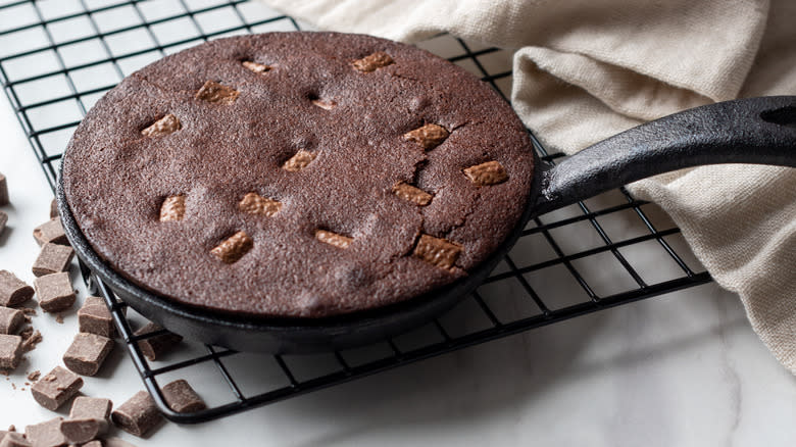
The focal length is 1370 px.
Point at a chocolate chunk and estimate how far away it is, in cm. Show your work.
Position in the image: (56, 388)
Endpoints: (34, 398), (79, 376)
Span in pixels = sqrt((79 - 34)^2 + (398 - 376)^2) = 50 px
Real span: about 1.7 cm
Depth = focal length * real span / span in pixels = 1370 * 1.7 / 50 = 46.6 cm
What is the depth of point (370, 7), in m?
0.594
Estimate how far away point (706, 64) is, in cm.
52.2
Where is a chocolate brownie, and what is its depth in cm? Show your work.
Position in the image: (299, 176)
Endpoints: (66, 180), (532, 167)
Span in pixels = sqrt((532 - 66)^2 + (180 - 167)^2) = 466 px
Real span: about 15.7 cm
Depth = focal length * real span / span in pixels = 1370 * 15.7 / 466 = 46.2 cm
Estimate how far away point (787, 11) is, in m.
0.543
